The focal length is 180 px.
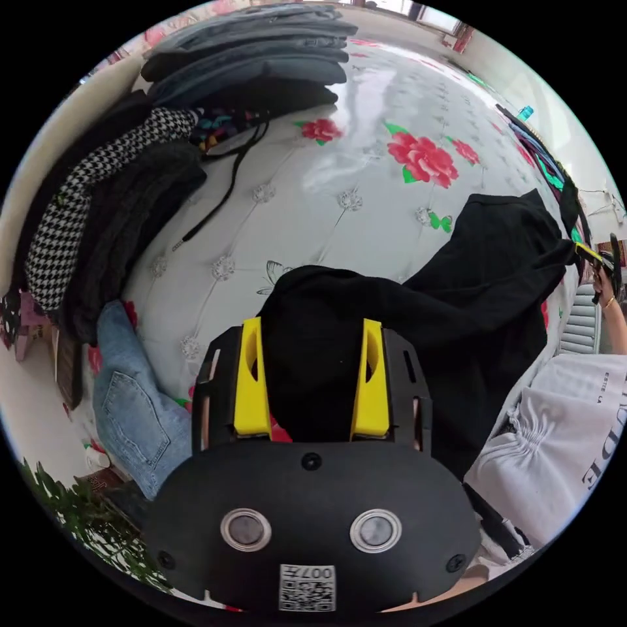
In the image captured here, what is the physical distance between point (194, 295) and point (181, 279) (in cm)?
3.6

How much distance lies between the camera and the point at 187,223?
0.229 m

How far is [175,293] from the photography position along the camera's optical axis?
0.229 metres

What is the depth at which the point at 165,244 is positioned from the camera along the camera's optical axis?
0.749 feet

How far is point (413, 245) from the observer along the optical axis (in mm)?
234

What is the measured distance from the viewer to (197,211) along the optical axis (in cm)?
22.9

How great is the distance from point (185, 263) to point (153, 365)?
17.8 cm

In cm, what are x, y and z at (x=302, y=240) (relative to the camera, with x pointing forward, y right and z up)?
(23.2, -1.8, 10.2)

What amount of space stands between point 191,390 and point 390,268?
0.344m

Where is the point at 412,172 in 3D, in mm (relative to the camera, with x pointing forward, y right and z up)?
(232, 168, 252)

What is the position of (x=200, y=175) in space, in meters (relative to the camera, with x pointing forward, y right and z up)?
(0.214, -0.191, 0.236)

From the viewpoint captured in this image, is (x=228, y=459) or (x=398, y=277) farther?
(x=398, y=277)

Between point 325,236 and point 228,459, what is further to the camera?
point 325,236

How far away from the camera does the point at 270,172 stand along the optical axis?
0.758ft

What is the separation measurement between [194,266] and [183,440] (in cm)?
24.3

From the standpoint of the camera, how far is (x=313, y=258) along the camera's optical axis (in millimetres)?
233

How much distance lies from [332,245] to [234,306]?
0.503 feet

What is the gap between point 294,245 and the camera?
0.762 feet

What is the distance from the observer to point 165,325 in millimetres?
229

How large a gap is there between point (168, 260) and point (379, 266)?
0.323 metres
